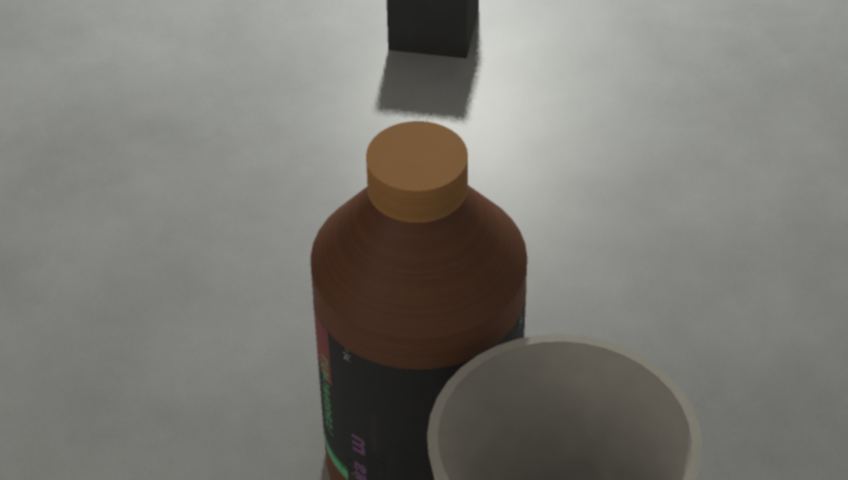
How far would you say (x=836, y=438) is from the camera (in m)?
0.64

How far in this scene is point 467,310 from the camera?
54.6 centimetres

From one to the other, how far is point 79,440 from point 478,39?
262 mm

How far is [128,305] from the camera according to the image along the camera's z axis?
2.259 feet

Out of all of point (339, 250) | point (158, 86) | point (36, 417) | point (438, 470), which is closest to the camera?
point (438, 470)

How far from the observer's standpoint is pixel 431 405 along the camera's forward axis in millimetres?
568

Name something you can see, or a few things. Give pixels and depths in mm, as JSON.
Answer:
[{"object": "bottle", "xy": [408, 299], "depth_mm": 543}]

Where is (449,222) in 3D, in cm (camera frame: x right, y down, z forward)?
(0.8, -0.5, 54.2)

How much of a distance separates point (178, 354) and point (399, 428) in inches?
5.00

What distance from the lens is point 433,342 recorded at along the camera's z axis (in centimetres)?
54.7

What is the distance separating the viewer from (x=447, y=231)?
542 millimetres

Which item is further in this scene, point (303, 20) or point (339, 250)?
point (303, 20)

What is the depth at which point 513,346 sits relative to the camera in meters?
0.55

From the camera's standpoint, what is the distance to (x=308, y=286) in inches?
27.34

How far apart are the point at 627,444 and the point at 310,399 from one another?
136mm

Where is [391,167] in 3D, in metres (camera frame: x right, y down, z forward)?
(-0.009, -0.021, 0.534)

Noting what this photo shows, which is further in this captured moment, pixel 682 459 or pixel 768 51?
pixel 768 51

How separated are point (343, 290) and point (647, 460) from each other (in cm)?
10.8
